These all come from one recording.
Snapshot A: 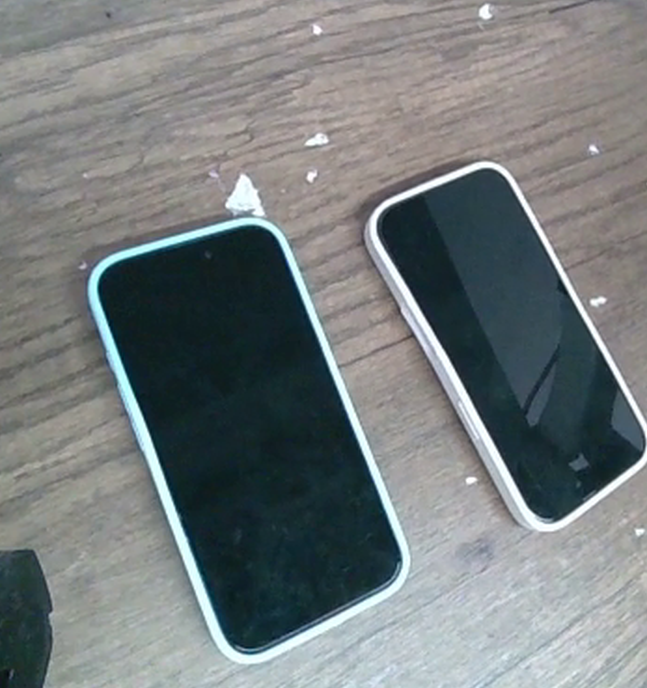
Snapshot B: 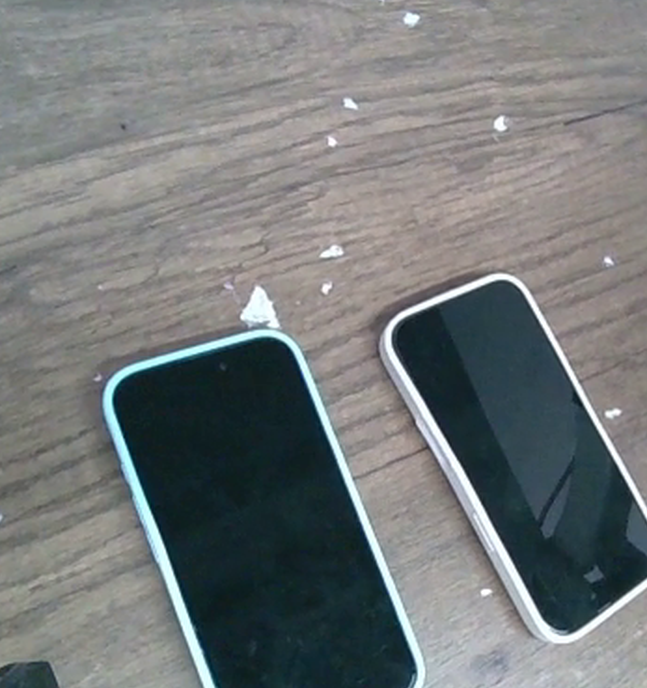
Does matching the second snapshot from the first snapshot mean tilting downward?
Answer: no
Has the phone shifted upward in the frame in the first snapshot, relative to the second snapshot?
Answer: yes
